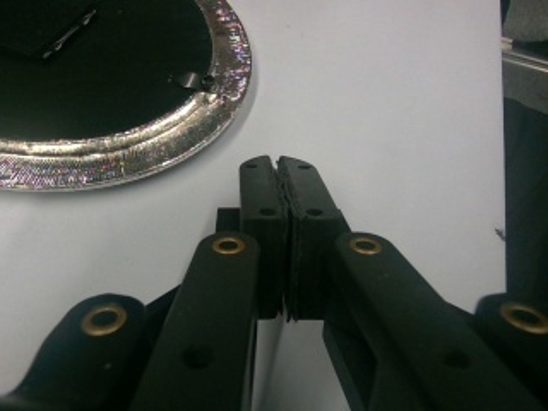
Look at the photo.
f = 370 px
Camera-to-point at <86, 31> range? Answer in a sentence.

The depth of the point at <86, 31> is 5.2 inches.

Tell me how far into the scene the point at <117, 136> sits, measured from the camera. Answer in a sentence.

The depth of the point at <117, 136> is 4.5 inches.

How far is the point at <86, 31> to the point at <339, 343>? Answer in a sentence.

As the crow flies, the point at <86, 31> to the point at <339, 343> is 5.3 inches.

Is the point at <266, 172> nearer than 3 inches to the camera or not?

No

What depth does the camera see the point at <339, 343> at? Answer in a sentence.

Seen from the camera, the point at <339, 343> lies at a depth of 2.9 inches.

